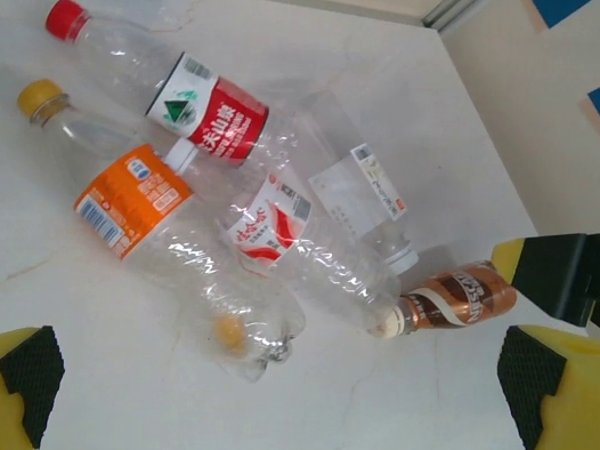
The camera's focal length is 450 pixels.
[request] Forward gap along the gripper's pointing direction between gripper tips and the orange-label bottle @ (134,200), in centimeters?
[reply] About 18.5 cm.
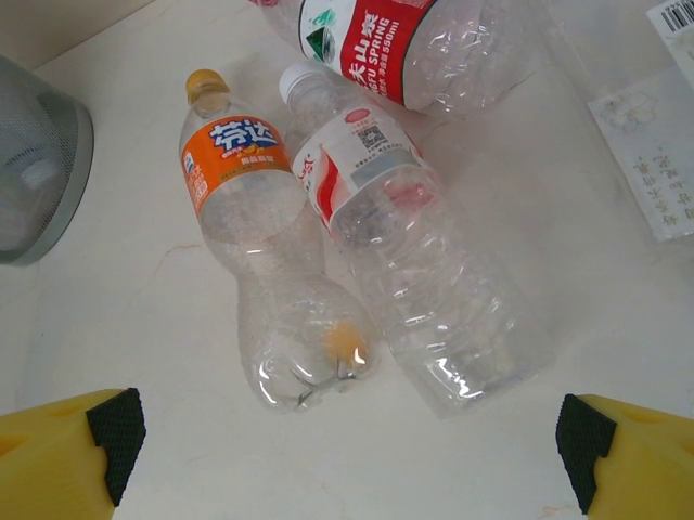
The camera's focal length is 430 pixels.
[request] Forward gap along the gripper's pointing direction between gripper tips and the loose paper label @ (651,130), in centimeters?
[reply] About 14.1 cm.
